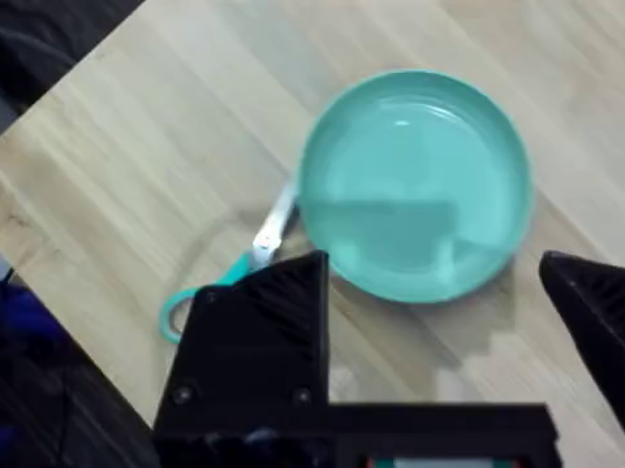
Query: How far apart are the teal plate at 416,182 and point 134,111 in real space, point to point, in cm? Use a full sentence.
Result: The Euclidean distance from the teal plate at 416,182 to point 134,111 measures 24.6 centimetres.
Query: How far apart are the scissors at 246,260 and point 211,206 in real space, point to point, in cm? Use a full sentence.
Result: The Euclidean distance from the scissors at 246,260 to point 211,206 measures 5.5 centimetres.
Query: How far apart are point 77,294 and point 20,332 in real space, point to point, in cm? Use a full sentence.
Result: The Euclidean distance from point 77,294 to point 20,332 measures 99.9 centimetres.
Query: How far apart are point 130,372 and point 327,43 in real space, point to point, in cm? Use a full sentence.
Result: The Euclidean distance from point 130,372 to point 327,43 measures 31.8 centimetres.
